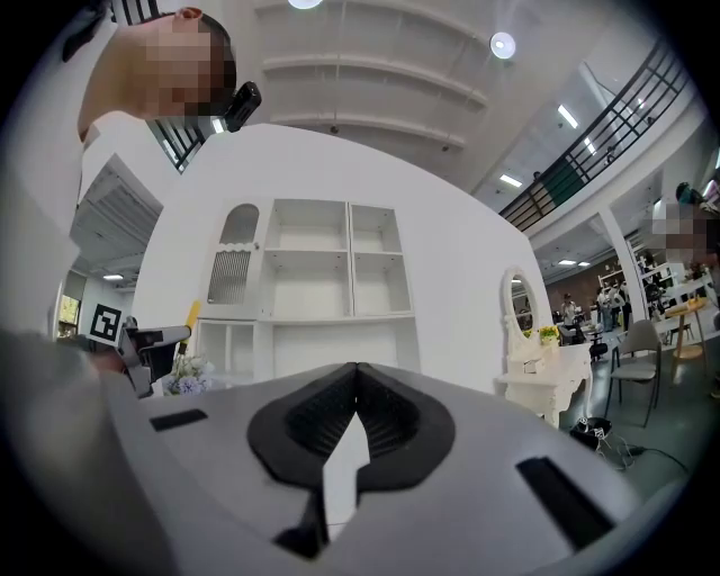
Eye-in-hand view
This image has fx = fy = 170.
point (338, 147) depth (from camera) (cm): 139.4
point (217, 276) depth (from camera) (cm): 61.6
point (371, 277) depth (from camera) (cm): 104.1
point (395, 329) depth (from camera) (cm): 96.3
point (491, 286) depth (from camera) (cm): 118.1
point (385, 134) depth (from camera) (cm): 359.3
